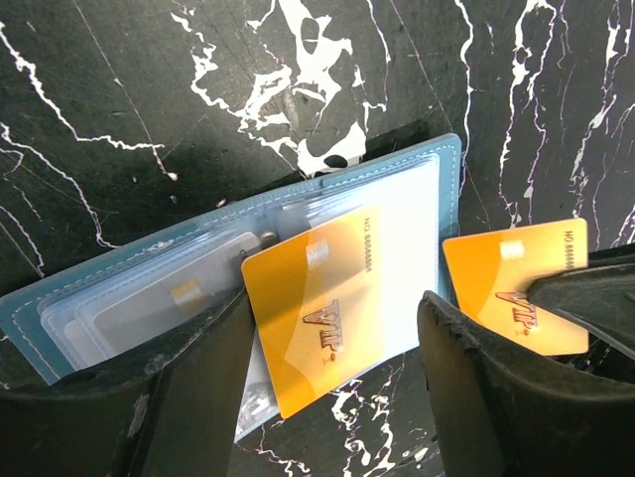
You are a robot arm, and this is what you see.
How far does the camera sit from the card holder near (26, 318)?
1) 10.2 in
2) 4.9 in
2
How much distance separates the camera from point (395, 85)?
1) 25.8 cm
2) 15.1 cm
2
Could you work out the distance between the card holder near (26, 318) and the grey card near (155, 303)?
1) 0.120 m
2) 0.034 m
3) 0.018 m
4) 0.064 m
2
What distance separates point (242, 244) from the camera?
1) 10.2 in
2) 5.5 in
2
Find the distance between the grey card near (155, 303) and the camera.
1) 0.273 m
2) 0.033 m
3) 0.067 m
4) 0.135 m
4
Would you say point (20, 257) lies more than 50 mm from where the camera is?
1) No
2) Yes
2
